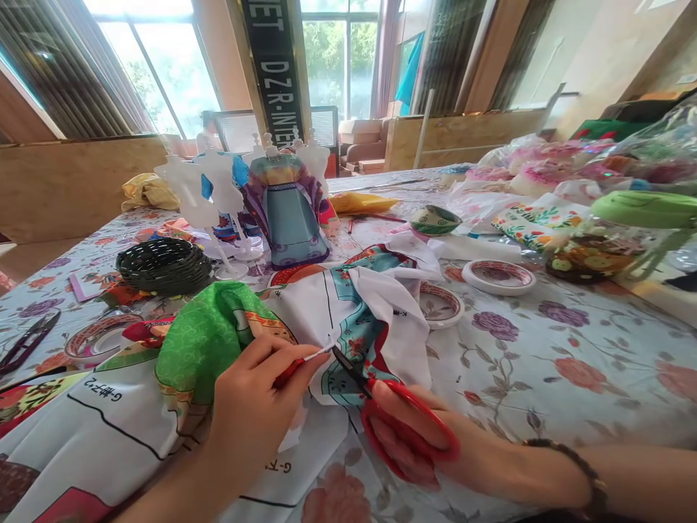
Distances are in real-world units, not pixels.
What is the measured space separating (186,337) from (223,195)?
0.978 ft

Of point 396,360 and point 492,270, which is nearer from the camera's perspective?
point 396,360

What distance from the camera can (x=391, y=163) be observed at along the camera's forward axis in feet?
8.705

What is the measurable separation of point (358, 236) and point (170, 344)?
443mm

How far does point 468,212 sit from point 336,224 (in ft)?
1.040

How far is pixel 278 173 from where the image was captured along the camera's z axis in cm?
30.2

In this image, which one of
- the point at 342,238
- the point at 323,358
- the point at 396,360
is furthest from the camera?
the point at 342,238

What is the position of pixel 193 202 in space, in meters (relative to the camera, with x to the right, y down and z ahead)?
(-0.215, -0.109, 0.299)

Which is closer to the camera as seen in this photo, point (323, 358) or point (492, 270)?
point (323, 358)

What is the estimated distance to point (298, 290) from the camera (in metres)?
0.303

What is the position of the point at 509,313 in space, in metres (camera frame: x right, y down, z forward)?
(0.209, 0.092, 0.330)

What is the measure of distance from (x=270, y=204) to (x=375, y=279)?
0.214 m

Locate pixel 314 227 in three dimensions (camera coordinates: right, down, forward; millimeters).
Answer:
(-60, -77, 391)

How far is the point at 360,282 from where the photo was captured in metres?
0.305

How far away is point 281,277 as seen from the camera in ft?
1.263

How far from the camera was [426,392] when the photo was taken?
0.603 feet

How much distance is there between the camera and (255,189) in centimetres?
31.4

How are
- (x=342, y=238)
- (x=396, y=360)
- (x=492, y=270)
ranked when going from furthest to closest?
(x=342, y=238) > (x=492, y=270) > (x=396, y=360)

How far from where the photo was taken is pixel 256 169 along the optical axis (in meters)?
0.298

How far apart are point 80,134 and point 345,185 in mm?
2271

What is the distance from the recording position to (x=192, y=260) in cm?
31.9

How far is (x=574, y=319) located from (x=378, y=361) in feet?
0.880
